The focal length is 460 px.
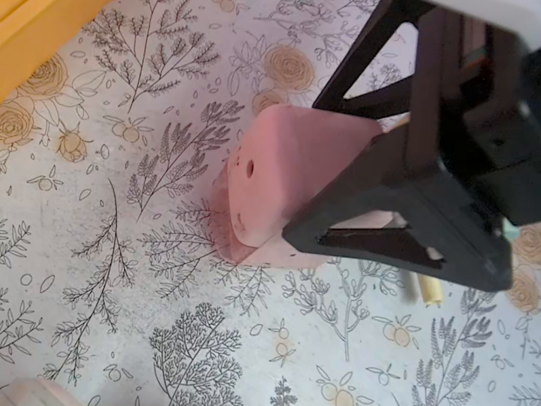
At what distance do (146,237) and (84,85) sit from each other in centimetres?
10.1

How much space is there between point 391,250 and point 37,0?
188mm

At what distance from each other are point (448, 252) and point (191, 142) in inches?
6.12

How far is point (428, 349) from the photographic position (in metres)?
0.296

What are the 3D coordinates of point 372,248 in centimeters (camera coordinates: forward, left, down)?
(21.2, -4.0, 1.9)

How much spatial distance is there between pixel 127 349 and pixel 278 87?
0.644 ft

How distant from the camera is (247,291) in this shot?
261 millimetres

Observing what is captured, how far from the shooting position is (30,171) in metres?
0.232

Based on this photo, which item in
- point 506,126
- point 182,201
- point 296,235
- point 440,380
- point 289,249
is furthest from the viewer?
point 440,380

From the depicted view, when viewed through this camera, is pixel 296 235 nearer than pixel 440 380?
Yes

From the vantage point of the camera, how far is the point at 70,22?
0.799 ft

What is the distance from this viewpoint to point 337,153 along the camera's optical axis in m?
0.233

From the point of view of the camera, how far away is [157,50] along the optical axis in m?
0.303

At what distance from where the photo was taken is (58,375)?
19.8 centimetres

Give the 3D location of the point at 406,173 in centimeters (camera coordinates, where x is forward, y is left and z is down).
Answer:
(17.1, -4.2, -0.8)

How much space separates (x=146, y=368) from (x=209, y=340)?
37mm

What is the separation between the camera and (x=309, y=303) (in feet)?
0.900

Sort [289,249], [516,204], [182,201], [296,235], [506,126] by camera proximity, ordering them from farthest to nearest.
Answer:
[182,201] → [289,249] → [296,235] → [516,204] → [506,126]

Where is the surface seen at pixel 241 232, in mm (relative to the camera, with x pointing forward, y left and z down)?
(239, 16, 15)

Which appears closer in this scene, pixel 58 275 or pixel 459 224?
pixel 459 224

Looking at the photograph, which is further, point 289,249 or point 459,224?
point 289,249

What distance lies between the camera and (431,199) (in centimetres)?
17.3
